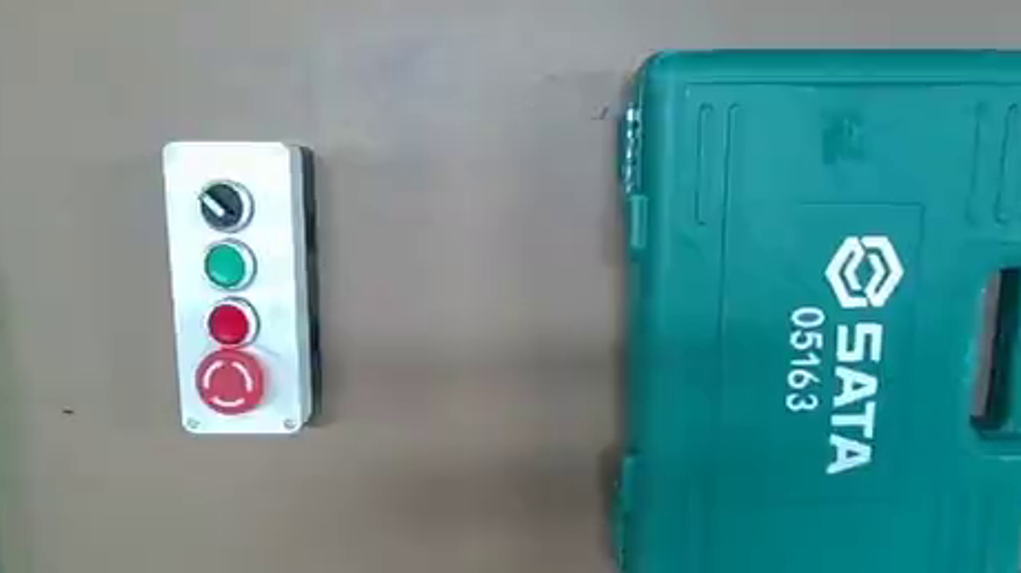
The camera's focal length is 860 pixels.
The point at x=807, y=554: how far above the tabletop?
about 7.3cm
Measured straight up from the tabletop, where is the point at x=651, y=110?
about 6.1cm
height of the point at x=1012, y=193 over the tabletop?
about 7.0cm
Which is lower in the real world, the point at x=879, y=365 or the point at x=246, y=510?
the point at x=246, y=510
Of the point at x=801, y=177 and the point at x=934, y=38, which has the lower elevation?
the point at x=934, y=38
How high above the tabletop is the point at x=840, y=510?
about 7.3cm
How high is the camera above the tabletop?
about 56.2cm
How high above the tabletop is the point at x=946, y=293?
about 7.1cm
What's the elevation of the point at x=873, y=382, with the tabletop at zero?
about 7.2cm
